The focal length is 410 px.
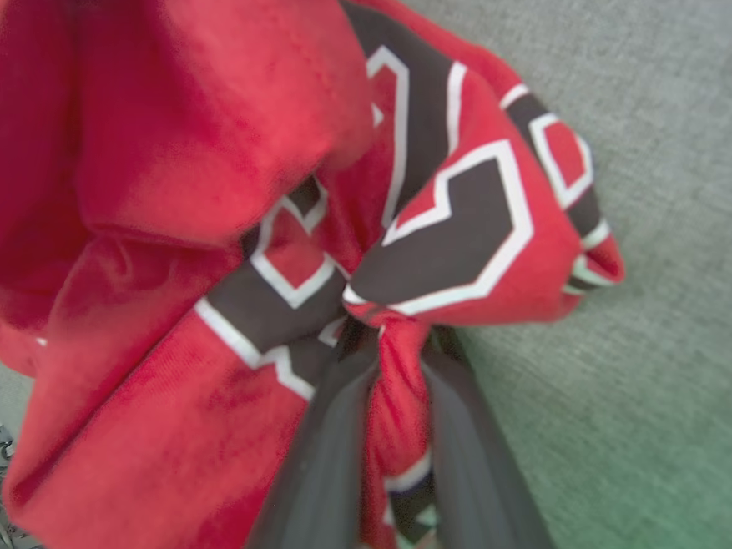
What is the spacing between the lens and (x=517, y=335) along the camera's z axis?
0.281ft

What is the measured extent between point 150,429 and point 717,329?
108 mm

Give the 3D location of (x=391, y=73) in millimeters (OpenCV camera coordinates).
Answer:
(5, -41, 84)

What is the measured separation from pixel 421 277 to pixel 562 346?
3.5 cm

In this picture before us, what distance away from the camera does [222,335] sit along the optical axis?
79 mm

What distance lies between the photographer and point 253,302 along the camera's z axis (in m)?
0.082

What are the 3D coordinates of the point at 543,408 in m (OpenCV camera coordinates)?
(0.037, 0.028, 0.083)

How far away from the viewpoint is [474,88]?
0.076 meters

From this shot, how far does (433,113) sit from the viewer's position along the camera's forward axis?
0.080 meters

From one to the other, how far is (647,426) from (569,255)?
0.041 meters

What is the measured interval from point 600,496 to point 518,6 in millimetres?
108

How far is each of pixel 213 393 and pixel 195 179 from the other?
4.0 centimetres

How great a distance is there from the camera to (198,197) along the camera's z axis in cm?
7.7

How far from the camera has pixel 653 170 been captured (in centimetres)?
7.8

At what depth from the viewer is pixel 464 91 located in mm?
77

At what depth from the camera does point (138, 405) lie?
0.079m

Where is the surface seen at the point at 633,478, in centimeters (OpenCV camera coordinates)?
(5.3, 4.0, 7.6)

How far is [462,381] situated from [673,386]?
42 millimetres
